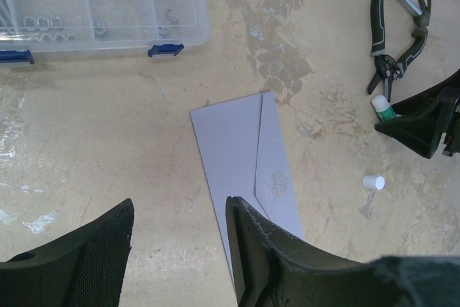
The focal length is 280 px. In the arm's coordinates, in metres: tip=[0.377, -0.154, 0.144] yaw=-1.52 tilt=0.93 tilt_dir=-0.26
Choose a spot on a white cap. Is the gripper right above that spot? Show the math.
White cap: pixel (380, 102)
Spot straight below the gripper: (137, 183)
Error right in the image ≈ 0.344 m
Error up in the image ≈ 0.111 m
Image right, in the arm's axes = (cos(yaw), sin(yaw)) = (cos(-1.52), sin(-1.52)) = (0.051, -0.999)
Image up, in the arm's axes = (-sin(yaw), cos(yaw)) = (0.999, 0.051)
Move = error right × image right + error up × image up = 0.344 × (0.051, -0.999) + 0.111 × (0.999, 0.051) = (0.128, -0.338) m
Goal = tip + move = (0.377, -0.154) + (0.128, -0.338) = (0.505, -0.492) m
Distance to move = √(0.128² + (-0.338)²) = 0.361 m
Lined up (within 0.02 m)? 0.361 ≥ 0.02, so no
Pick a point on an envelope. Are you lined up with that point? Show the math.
Envelope: pixel (237, 125)
Spot straight below the gripper: (137, 183)
Error right in the image ≈ 0.110 m
Error up in the image ≈ 0.064 m
Image right, in the arm's axes = (cos(yaw), sin(yaw)) = (cos(-1.52), sin(-1.52)) = (0.051, -0.999)
Image up, in the arm's axes = (-sin(yaw), cos(yaw)) = (0.999, 0.051)
Move = error right × image right + error up × image up = 0.110 × (0.051, -0.999) + 0.064 × (0.999, 0.051) = (0.070, -0.107) m
Goal = tip + move = (0.377, -0.154) + (0.070, -0.107) = (0.447, -0.261) m
Distance to move = √(0.070² + (-0.107)²) = 0.128 m
Lined up (within 0.02 m)? 0.128 ≥ 0.02, so no
